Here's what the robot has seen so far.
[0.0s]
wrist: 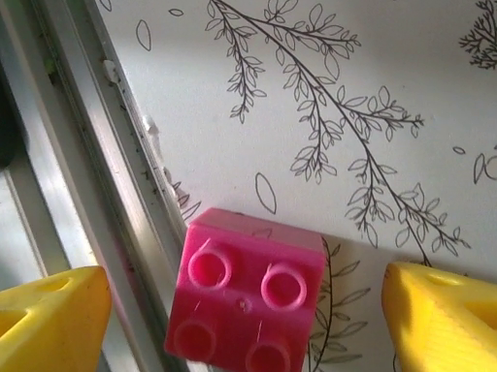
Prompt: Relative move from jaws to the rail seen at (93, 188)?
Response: Left 45 mm, up 11 mm and forward 26 mm

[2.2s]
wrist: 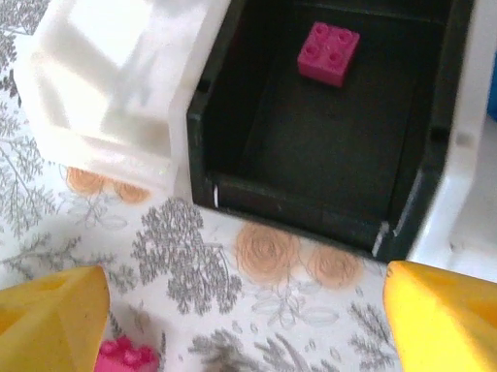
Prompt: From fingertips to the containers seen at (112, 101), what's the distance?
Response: 241 mm

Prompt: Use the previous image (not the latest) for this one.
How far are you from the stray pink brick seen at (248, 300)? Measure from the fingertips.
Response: 11 mm

